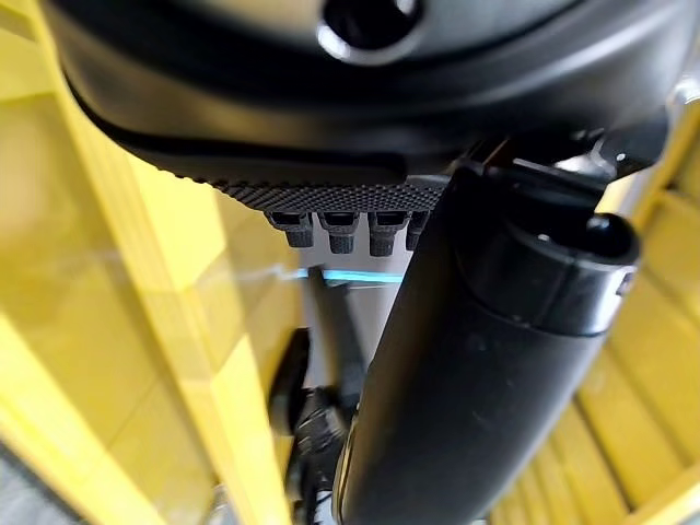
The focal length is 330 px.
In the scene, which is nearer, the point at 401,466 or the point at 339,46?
the point at 339,46

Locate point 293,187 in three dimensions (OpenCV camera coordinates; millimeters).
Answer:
(-16, -20, 74)

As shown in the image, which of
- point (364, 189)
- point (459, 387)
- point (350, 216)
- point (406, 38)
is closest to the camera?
point (406, 38)

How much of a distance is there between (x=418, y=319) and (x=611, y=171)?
0.038 metres

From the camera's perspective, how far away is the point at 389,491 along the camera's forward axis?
0.086 m

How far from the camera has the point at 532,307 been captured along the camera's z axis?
0.052 metres

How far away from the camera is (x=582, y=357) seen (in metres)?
0.057

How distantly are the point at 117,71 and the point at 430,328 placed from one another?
0.062m

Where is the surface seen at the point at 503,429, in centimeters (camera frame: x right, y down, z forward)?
(2.7, 3.0, 6.5)

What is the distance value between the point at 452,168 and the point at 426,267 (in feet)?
0.058

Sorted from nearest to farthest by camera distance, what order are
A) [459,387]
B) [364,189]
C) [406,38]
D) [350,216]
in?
1. [406,38]
2. [459,387]
3. [364,189]
4. [350,216]

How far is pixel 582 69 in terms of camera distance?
0.040 metres

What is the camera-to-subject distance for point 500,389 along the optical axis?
6.0 cm

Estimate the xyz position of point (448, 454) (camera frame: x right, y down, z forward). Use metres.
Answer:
(0.018, 0.039, 0.072)

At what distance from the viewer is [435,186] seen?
8.2 centimetres

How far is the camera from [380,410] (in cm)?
7.5

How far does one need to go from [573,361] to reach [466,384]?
0.018 meters

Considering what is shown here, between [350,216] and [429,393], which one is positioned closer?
[429,393]

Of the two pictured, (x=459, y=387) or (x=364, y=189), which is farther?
(x=364, y=189)

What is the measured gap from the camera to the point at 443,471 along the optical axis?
76 mm

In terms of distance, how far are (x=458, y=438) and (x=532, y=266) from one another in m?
0.040

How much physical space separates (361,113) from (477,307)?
3.5 cm

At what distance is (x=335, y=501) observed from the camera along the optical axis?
0.410 feet
